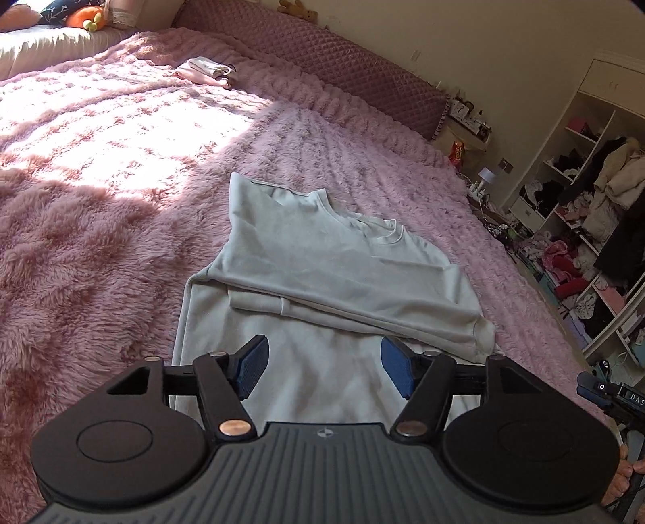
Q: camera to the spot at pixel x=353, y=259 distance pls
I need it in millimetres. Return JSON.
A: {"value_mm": 444}
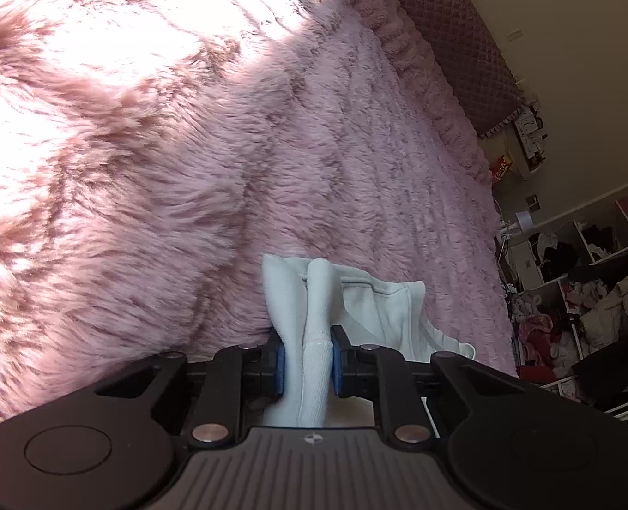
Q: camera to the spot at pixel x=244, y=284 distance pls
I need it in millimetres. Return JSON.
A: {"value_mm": 148}
